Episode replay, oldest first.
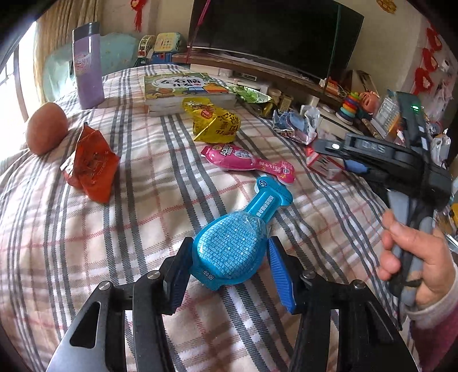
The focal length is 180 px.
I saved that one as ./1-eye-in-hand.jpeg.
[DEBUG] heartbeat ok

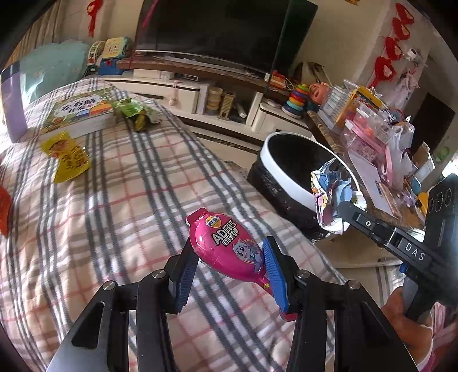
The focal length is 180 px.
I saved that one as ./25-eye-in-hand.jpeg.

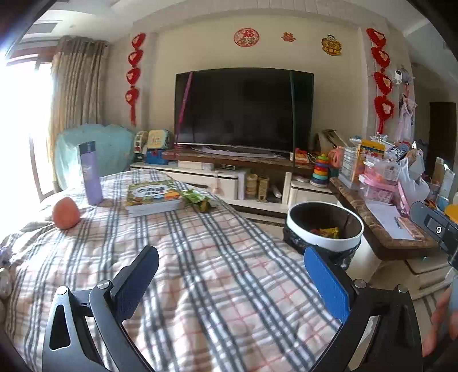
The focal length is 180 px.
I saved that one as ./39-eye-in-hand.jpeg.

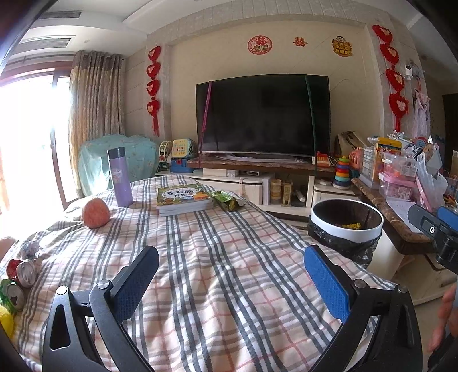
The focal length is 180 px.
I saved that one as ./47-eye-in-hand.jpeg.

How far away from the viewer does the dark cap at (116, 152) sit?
47.9 cm
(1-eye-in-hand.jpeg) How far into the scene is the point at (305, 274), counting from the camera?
7.3 cm
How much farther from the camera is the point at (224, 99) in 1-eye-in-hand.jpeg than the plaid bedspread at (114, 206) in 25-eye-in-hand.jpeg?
12.2 cm
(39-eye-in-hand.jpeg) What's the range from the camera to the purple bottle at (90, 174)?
41.4 cm
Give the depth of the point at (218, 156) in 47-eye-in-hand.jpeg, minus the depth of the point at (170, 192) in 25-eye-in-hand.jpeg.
151.0 cm
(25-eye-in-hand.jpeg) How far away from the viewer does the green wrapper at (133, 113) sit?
24.7 cm
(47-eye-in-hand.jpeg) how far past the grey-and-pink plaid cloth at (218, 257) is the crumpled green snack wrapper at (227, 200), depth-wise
20.2 cm
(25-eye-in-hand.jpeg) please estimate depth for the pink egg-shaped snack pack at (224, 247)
10.6 cm
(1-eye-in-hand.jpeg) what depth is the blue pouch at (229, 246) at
10.5 cm
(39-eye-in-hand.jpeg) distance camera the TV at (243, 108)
132.9 cm
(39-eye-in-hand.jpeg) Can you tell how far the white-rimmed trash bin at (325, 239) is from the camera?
31.5 cm
